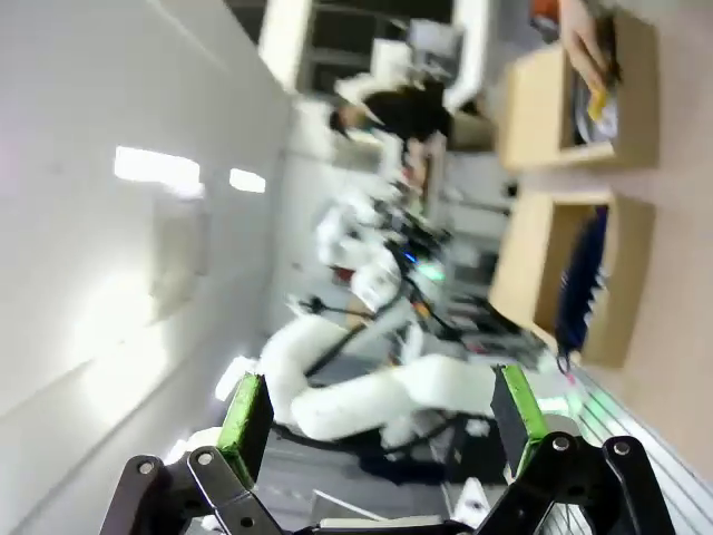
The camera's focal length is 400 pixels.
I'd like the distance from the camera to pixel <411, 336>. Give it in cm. 277.0 cm.
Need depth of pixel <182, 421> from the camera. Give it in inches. 125.6 in.
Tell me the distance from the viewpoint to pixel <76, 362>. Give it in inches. 70.1 in.
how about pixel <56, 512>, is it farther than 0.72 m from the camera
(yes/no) Yes.
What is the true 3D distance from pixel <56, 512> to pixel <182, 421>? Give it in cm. 170.8 cm.
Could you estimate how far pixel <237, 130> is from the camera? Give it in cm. 362.5 cm.
